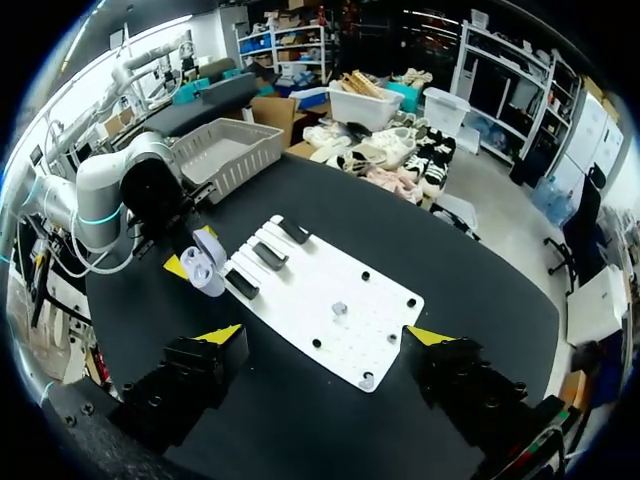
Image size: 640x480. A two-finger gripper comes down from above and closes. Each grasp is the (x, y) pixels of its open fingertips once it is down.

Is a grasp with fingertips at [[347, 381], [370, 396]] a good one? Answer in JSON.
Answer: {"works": false, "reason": "slips"}

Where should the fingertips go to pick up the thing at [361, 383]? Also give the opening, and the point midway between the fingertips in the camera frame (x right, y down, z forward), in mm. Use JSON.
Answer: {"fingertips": [[355, 373], [380, 387]], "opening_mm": 38, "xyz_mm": [54, 164, 227]}

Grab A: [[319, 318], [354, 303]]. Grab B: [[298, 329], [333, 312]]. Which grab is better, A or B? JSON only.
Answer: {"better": "A", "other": "finger_hits_object"}

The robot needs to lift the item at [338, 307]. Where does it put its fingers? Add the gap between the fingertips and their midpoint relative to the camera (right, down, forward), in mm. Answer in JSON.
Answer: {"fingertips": [[326, 306], [348, 317]], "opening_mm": 34, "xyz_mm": [18, 82, 275]}

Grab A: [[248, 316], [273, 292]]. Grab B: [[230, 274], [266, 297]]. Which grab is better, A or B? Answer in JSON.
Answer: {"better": "B", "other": "slips"}

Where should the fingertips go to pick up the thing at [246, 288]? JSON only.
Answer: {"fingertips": [[236, 298], [254, 278]]}

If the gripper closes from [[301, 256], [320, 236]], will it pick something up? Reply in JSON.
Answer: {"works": false, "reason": "slips"}

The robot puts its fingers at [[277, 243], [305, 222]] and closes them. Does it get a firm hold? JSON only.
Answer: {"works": true}

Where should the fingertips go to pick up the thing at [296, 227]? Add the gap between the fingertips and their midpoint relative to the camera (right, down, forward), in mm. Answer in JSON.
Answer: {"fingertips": [[287, 243], [303, 226]], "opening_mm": 42, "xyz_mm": [-48, -28, 349]}

